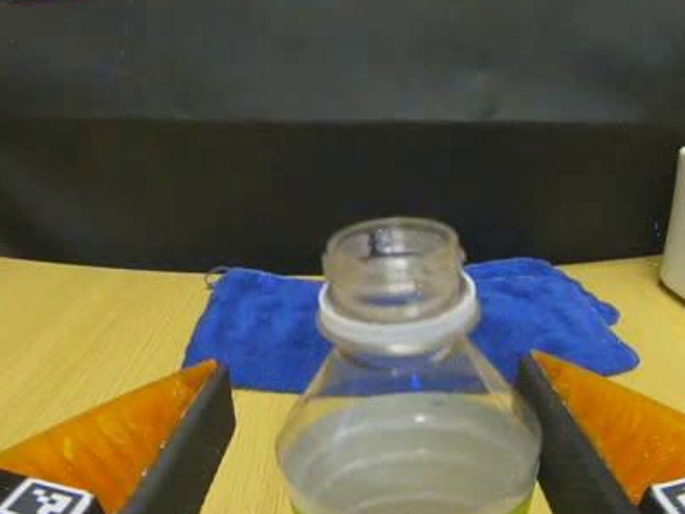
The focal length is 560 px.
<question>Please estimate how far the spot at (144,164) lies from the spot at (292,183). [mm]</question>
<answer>158mm</answer>
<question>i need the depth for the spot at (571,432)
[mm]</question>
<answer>116mm</answer>
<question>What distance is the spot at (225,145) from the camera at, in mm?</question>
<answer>515mm</answer>
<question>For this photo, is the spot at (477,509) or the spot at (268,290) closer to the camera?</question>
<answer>the spot at (477,509)</answer>
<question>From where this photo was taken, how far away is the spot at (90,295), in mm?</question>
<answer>478mm</answer>
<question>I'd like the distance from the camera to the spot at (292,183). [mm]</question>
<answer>525mm</answer>
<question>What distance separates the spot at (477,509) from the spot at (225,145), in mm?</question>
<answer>464mm</answer>
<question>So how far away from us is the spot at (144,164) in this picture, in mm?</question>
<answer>532mm</answer>
